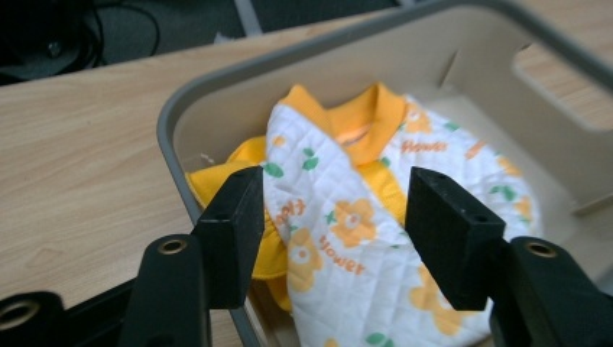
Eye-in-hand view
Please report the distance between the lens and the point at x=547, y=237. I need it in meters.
About 0.23 meters
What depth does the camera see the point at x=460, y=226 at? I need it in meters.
About 0.07 meters
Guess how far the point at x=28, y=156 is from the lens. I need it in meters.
About 0.25 meters
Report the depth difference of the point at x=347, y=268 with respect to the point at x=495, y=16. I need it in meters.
About -0.08 meters
